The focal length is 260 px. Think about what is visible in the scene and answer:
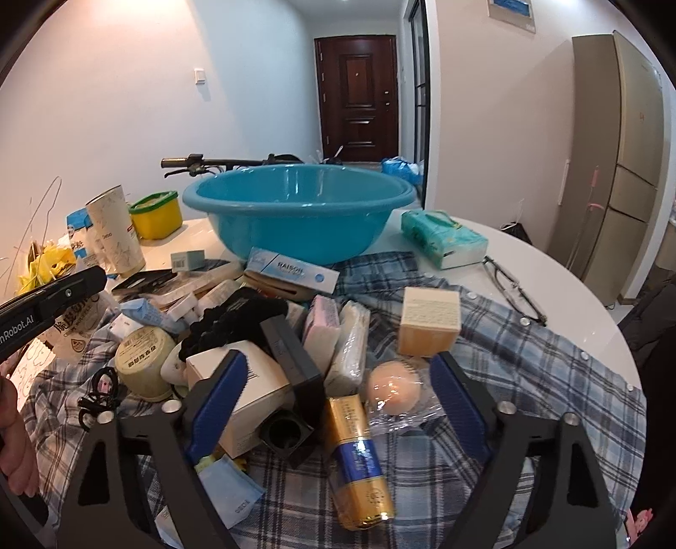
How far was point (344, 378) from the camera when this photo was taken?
0.167m

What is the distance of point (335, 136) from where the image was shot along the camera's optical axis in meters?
3.664

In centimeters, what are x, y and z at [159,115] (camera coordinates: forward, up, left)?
(78.1, 70.8, 77.7)

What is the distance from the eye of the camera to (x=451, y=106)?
109.5 cm

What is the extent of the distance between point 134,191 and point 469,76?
1684 mm

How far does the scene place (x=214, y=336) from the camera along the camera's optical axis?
17.4cm

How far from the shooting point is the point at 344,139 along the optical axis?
3672 mm

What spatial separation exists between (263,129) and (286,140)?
20.96 inches

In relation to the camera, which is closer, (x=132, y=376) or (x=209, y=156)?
(x=132, y=376)

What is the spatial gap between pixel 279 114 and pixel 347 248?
7.696 ft

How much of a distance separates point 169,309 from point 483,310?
1.166 ft

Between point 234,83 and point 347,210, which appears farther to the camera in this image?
point 234,83

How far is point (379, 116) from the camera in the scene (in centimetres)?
337.5

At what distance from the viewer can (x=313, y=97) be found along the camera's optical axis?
9.978 feet

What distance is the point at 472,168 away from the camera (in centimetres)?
128.0

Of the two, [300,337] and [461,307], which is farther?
[461,307]

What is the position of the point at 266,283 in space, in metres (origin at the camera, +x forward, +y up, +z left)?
(0.248, -0.009, 0.070)

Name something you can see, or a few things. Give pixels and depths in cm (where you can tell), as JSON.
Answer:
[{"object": "dark brown door", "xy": [359, 97], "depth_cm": 323.8}, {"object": "tall beige cabinet", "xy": [625, 147]}]
